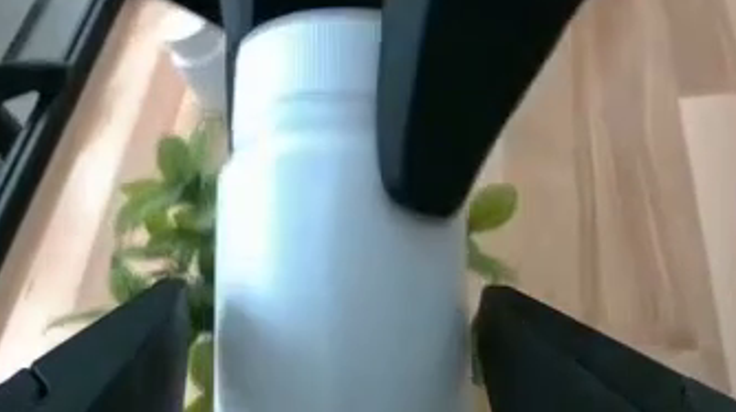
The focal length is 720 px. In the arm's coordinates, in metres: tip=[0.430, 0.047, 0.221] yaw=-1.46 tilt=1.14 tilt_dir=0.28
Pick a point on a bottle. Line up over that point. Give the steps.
Bottle: pixel (338, 324)
Spot straight below the gripper: (346, 322)
Offset right in the picture ≈ 0.001 m
Offset up in the picture ≈ -0.006 m
Picture right, in the arm's axes = (cos(yaw), sin(yaw)) = (cos(-1.46), sin(-1.46)) = (0.111, -0.994)
Picture up, in the arm's axes = (-sin(yaw), cos(yaw)) = (0.994, 0.111)
Move = offset right × picture right + offset up × picture up = 0.001 × (0.111, -0.994) + (-0.006) × (0.994, 0.111) = (-0.006, -0.002) m
New position = tip + move = (0.430, 0.047) + (-0.006, -0.002) = (0.424, 0.045) m
Length of the move = √((-0.006)² + (-0.002)²) = 0.006 m
Already lined up (within 0.02 m)? 0.006 < 0.02, so yes
